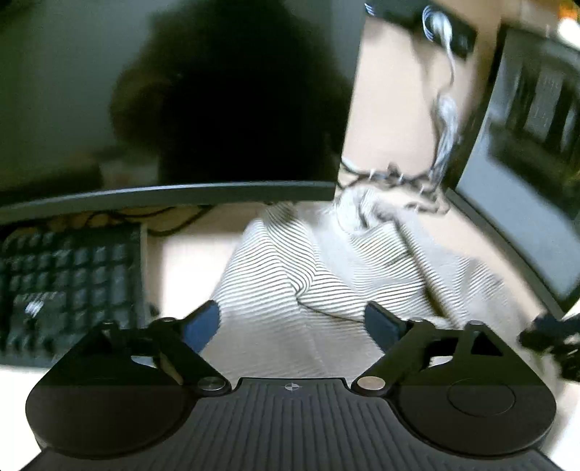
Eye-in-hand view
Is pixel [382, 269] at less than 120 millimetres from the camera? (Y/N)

N

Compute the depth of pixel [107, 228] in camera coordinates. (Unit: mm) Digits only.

197

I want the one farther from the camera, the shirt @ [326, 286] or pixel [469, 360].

shirt @ [326, 286]

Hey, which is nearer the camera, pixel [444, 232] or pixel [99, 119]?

pixel [99, 119]

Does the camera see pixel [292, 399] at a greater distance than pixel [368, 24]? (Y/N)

N

